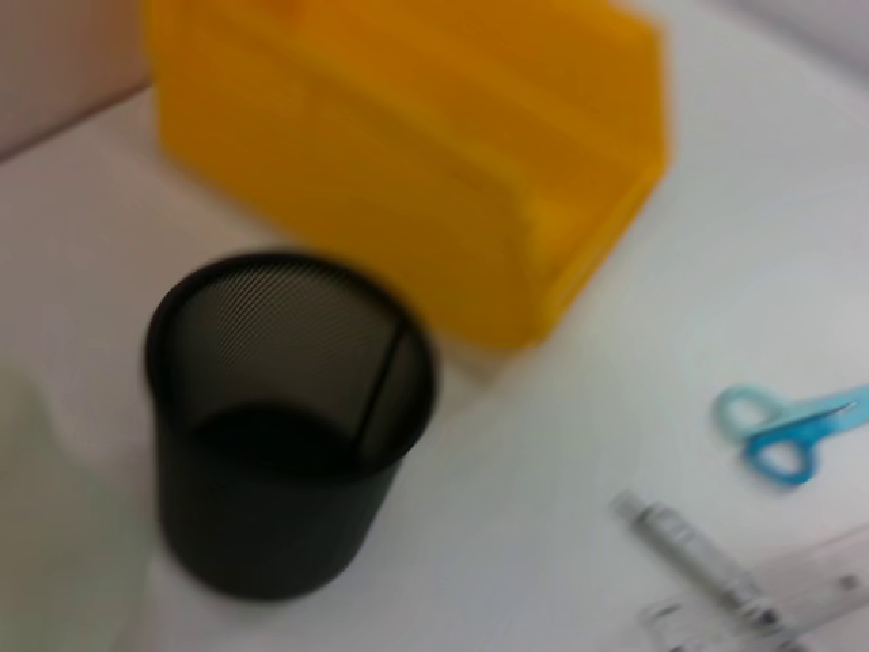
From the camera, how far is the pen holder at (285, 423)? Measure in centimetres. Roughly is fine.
33 centimetres

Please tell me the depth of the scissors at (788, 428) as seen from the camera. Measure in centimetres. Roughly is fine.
40 centimetres

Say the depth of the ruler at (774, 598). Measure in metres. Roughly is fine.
0.35 metres

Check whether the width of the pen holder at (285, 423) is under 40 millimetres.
No

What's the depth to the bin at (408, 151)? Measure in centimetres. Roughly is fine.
31 centimetres

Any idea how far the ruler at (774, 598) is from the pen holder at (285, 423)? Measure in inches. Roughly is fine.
8 inches

